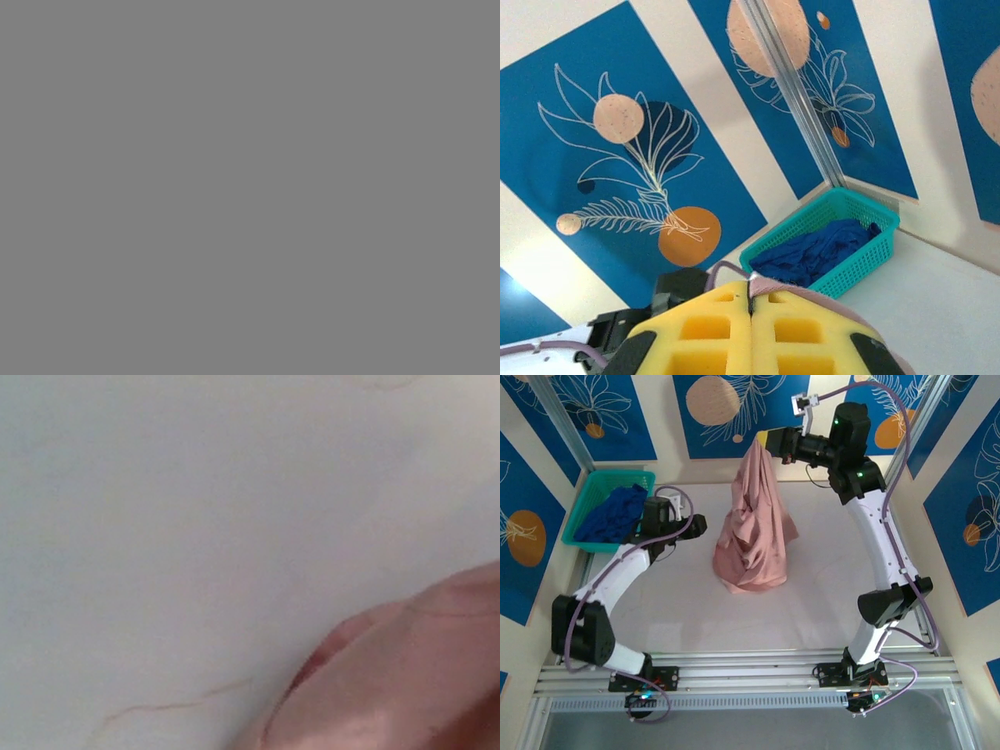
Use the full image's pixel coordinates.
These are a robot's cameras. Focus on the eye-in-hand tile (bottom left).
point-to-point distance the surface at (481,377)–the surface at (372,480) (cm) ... 17.4
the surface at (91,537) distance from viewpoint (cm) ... 31.5
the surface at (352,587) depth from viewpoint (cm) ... 35.4
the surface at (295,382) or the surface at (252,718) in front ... surface at (252,718)
